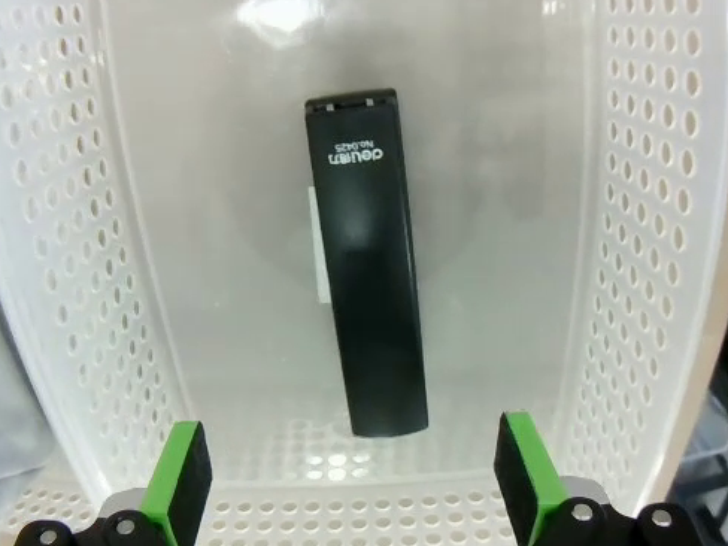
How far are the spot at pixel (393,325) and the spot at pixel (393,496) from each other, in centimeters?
12.3 cm.
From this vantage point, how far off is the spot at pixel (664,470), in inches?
10.7 in.
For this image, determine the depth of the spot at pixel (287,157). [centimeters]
19.8 cm.
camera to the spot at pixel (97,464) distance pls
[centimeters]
17.3 cm.
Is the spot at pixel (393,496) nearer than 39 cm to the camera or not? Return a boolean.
True
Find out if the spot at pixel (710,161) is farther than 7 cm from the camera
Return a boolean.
True
